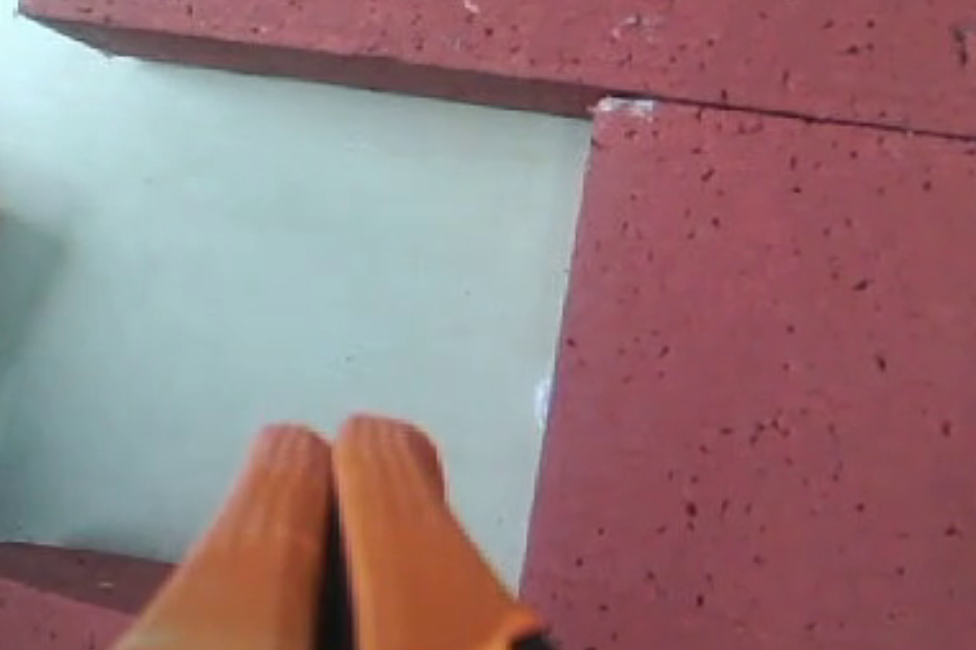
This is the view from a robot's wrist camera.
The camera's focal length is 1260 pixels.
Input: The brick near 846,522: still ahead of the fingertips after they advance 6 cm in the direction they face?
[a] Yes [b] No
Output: a
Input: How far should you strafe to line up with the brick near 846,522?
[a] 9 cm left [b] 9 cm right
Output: b
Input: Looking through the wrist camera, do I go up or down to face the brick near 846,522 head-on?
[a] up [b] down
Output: b
